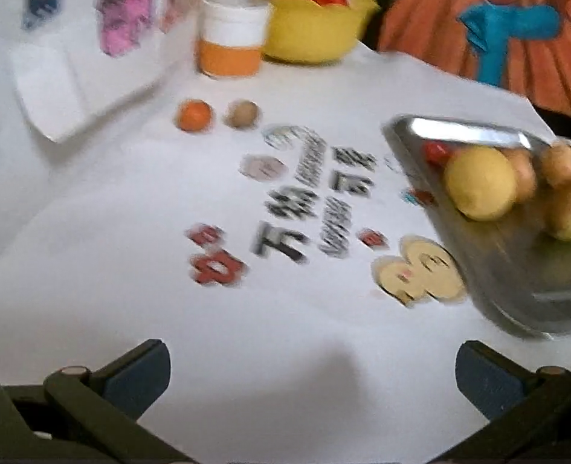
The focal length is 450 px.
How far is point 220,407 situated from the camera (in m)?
0.183

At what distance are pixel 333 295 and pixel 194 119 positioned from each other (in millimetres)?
218

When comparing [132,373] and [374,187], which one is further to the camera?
[374,187]

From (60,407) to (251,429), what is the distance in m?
0.112

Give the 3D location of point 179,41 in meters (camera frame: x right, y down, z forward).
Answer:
(-0.115, -0.203, 0.440)

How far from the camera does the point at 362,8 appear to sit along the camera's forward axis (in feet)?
1.767

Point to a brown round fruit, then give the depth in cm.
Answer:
(242,113), 39.7 cm

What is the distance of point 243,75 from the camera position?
0.519 meters

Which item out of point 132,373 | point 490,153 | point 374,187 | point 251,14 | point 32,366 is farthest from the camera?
point 251,14

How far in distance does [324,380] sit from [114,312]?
0.362ft

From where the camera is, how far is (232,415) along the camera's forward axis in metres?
0.181

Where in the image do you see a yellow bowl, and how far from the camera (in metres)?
(314, 28), 0.536 metres

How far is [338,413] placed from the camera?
0.187m

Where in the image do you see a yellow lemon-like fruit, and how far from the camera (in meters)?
[479, 183], 0.304 meters

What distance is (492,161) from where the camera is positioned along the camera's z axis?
0.308 metres

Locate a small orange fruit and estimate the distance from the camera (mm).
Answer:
(195, 114), 382 mm

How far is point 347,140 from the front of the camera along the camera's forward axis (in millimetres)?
416

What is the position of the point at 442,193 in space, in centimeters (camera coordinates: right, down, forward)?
(12.0, -3.0, 33.0)

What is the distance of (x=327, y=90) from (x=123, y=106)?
0.840ft

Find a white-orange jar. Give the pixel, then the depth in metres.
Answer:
[230,37], 0.481 metres

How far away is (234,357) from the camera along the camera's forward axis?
20.6 centimetres

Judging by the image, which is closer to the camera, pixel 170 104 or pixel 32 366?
pixel 32 366
